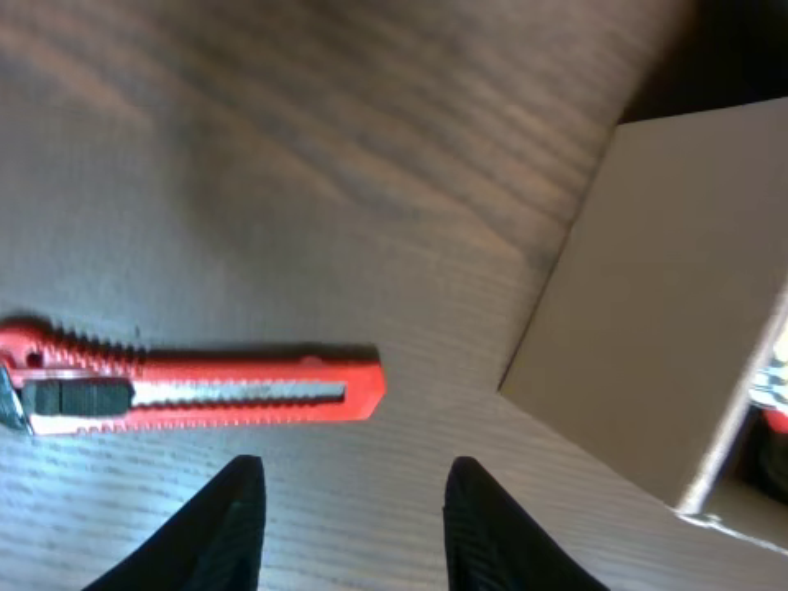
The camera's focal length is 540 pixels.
[request] Relative to my fingertips, how far to the side is the box at (744, 133)?
[reply] 12.8 centimeters right
[request] Give the along-axis distance from the fingertip plane to the box at (744, 133).
[reply] roughly 10.7 centimeters
